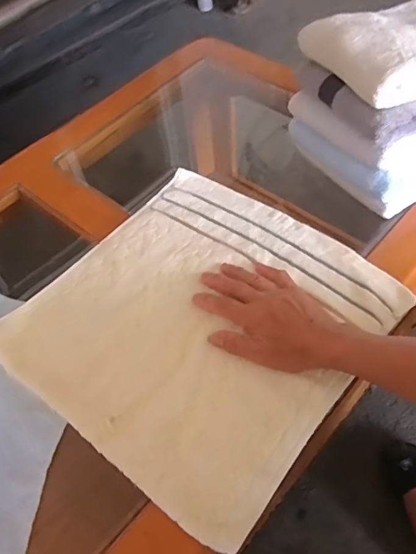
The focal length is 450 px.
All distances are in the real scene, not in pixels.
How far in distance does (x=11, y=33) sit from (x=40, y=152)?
66.7 centimetres

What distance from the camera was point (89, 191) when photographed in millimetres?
646

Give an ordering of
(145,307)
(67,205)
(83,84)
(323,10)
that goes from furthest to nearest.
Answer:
(323,10) > (83,84) > (67,205) > (145,307)

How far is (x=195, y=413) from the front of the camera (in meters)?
0.429

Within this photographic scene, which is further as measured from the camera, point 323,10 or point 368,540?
point 323,10

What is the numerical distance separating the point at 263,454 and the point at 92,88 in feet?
4.527

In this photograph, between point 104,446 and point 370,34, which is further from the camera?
point 370,34

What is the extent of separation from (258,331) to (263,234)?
0.160m

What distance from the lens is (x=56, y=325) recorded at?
48.3cm

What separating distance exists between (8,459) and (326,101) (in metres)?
0.516

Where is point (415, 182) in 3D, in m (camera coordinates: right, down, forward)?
(0.255, -0.113, 0.567)

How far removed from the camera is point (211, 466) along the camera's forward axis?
394mm

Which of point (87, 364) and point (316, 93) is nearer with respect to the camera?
point (87, 364)

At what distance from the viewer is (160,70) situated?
0.827m

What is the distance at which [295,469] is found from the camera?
2.287 ft

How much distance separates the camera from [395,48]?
486 millimetres

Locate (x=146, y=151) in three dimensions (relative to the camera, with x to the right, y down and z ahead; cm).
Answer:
(-15.9, -31.6, 122.6)

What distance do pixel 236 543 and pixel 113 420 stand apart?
16.2 cm

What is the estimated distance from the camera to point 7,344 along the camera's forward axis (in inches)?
18.30

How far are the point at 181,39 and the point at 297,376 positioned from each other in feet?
5.074

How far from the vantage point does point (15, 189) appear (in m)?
0.661

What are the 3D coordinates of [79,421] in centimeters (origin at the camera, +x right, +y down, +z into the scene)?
(-12.4, 14.2, 42.6)

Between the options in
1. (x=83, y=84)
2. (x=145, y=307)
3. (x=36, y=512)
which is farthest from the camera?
(x=83, y=84)
